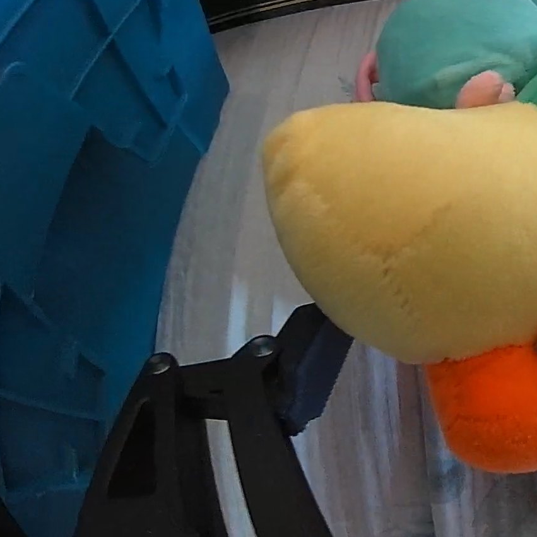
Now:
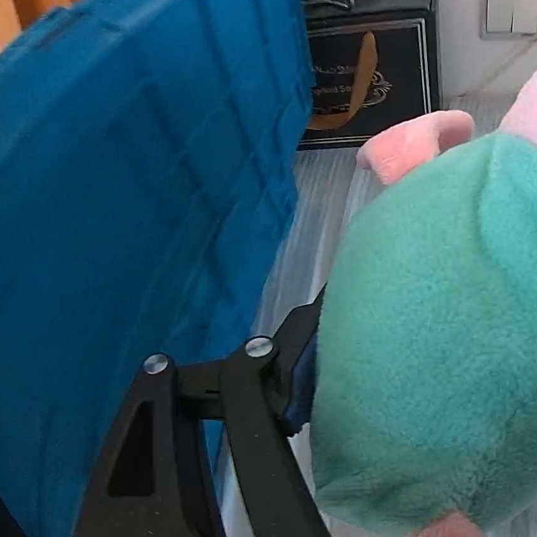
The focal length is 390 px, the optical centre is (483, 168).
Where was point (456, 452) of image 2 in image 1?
moved
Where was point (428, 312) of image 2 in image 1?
moved
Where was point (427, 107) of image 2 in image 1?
out of view
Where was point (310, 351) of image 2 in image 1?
on the gripper
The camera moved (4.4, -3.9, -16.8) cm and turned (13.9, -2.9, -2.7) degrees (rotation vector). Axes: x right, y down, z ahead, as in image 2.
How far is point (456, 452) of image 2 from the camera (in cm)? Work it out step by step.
Match in image 1: it moved, so can't triangulate
Depth: about 6.5 cm
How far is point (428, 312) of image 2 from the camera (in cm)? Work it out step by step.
Match in image 1: it moved, so can't triangulate
Depth: about 7.6 cm
